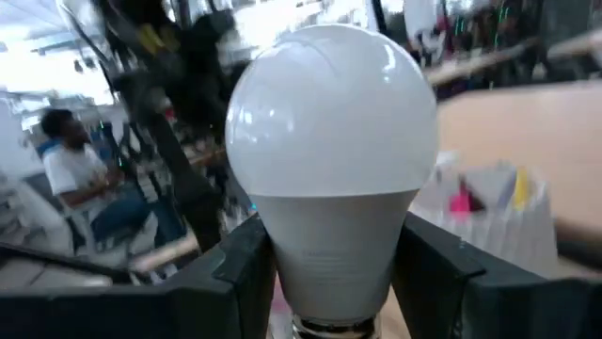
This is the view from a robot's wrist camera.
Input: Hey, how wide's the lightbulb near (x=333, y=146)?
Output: about 4.8 cm
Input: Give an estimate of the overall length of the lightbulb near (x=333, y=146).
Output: about 6.8 cm
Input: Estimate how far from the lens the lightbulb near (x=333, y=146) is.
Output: about 6.7 cm
